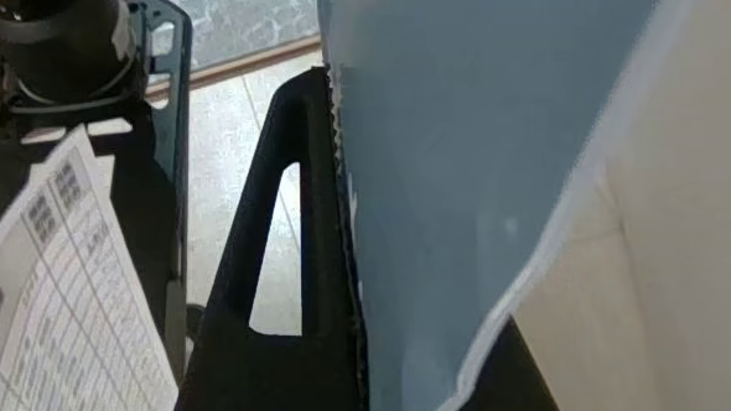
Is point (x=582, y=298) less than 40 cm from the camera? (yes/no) No
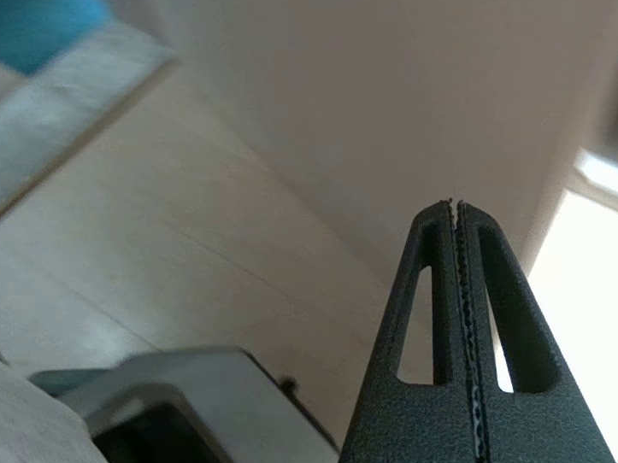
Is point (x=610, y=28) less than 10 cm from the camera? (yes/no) No
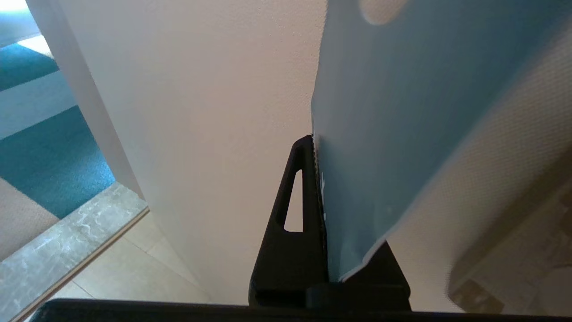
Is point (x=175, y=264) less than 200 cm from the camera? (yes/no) Yes
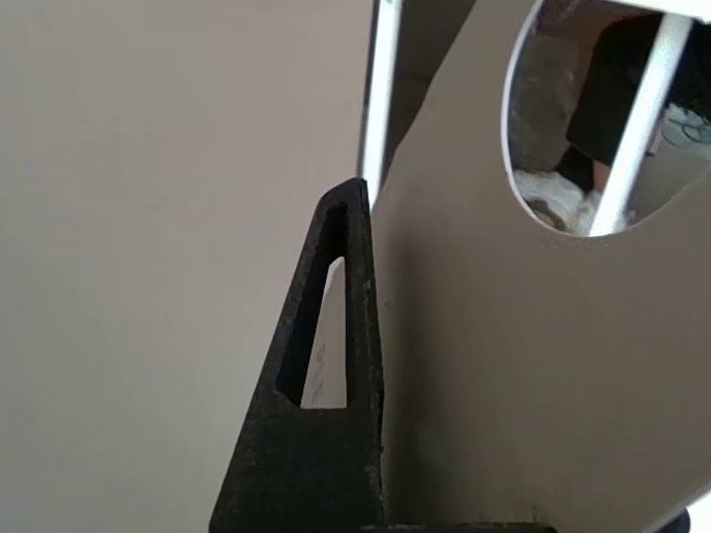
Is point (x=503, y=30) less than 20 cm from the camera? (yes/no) Yes
